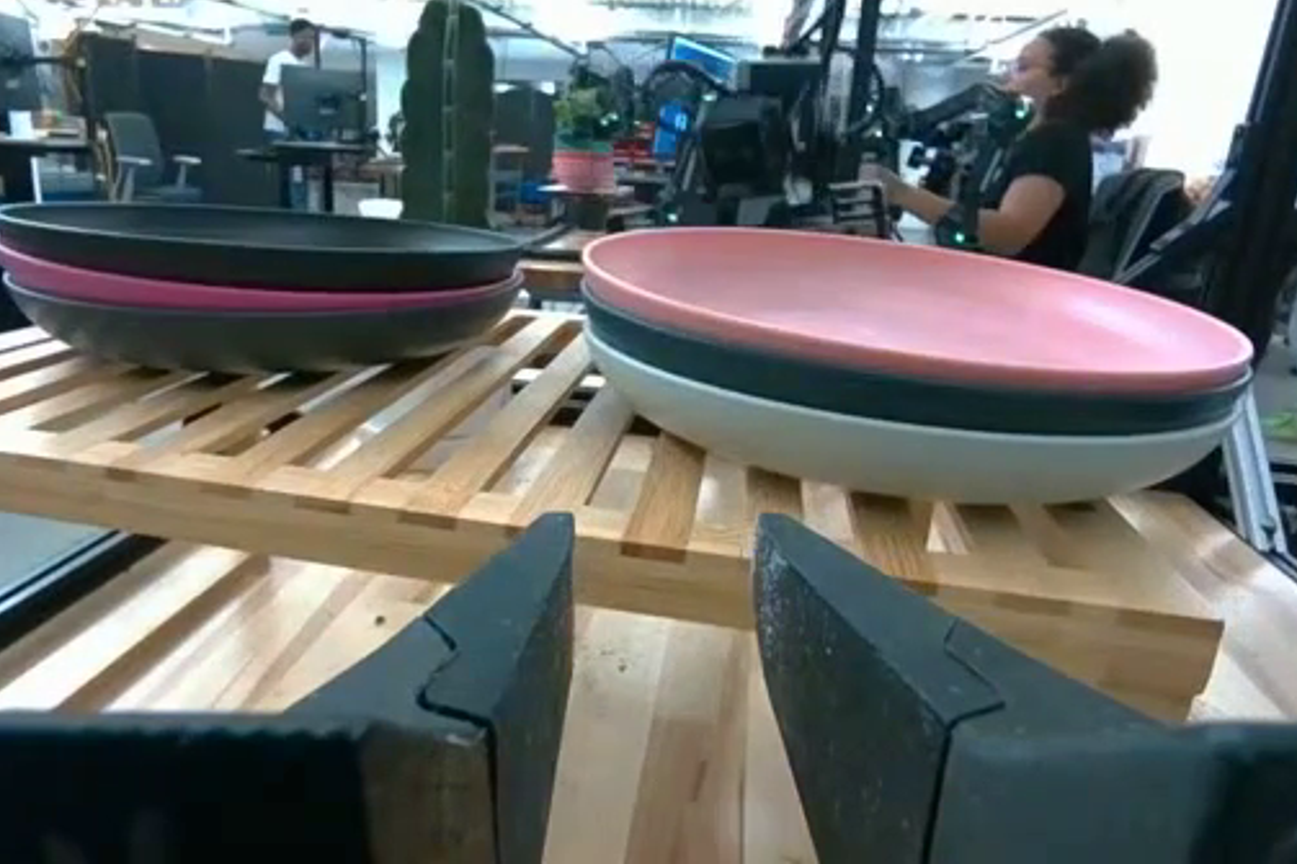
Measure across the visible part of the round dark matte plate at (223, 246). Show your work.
Real size ~ 15.5 cm
Opposite edges: (0, 234), (517, 261)
Size in the image = sqrt((517 - 0)**2 + (261 - 234)**2) = 518 px
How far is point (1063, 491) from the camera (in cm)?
19.4
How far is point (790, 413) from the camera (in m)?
0.19
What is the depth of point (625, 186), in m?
2.34
